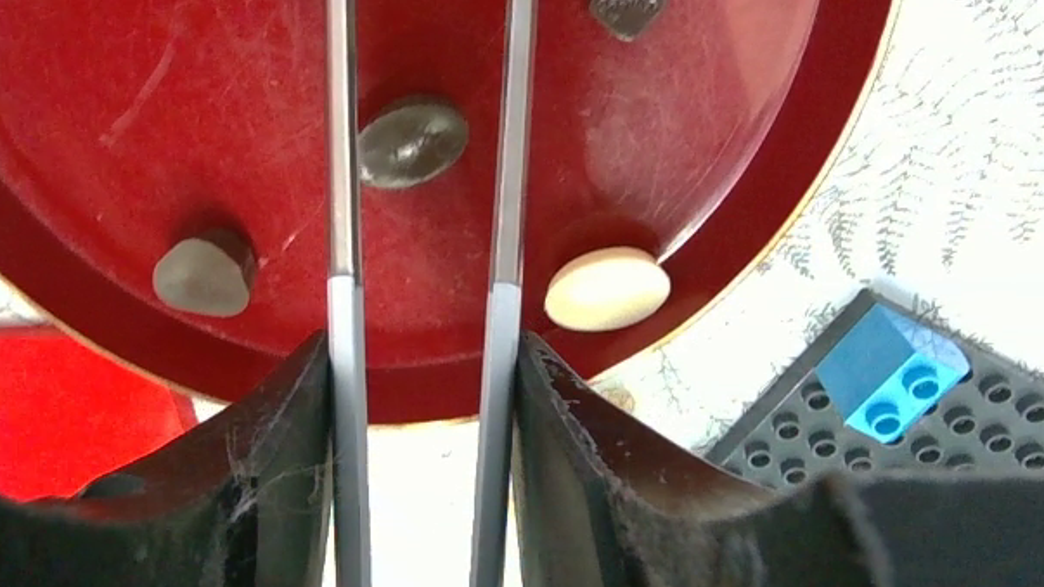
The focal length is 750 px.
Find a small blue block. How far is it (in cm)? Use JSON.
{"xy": [892, 364], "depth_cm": 22.7}
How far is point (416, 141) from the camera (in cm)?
22.3
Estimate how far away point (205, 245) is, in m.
0.247
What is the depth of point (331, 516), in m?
0.124
